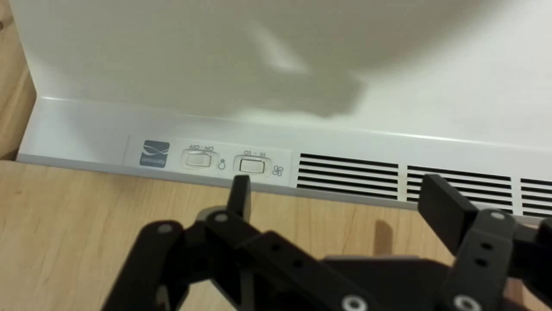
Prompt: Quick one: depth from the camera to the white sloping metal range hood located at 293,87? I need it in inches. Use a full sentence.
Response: The camera sees the white sloping metal range hood located at 293,87 at a depth of 9.6 inches.

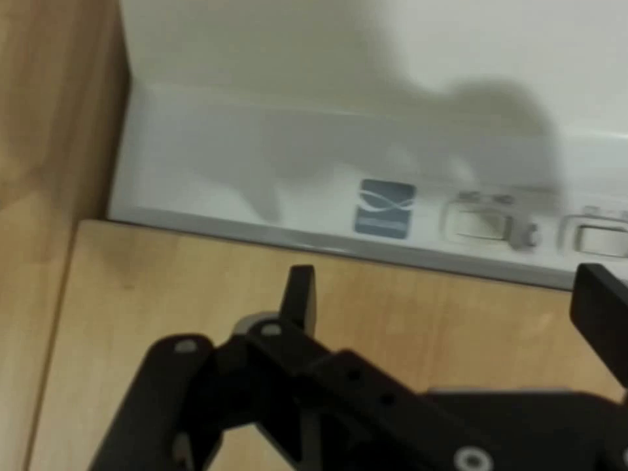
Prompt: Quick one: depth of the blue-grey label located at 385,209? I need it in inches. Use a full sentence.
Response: The camera sees the blue-grey label located at 385,209 at a depth of 7.7 inches.

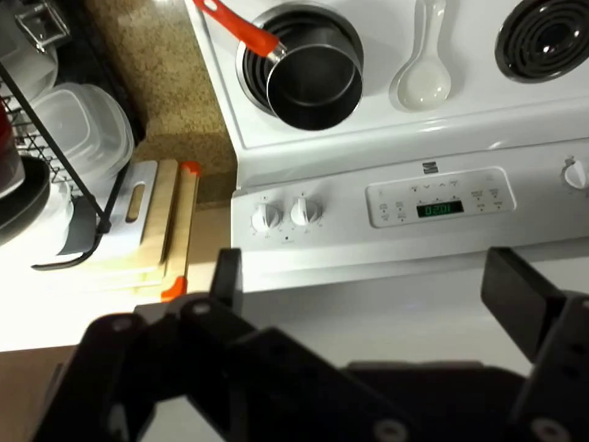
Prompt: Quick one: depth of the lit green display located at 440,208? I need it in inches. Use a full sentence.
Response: The camera sees the lit green display located at 440,208 at a depth of 33.3 inches.

